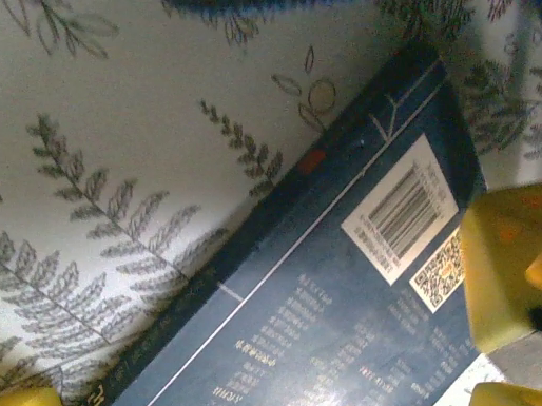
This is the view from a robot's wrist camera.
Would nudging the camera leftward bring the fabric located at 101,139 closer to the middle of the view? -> yes
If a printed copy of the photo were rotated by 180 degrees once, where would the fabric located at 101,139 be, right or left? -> right
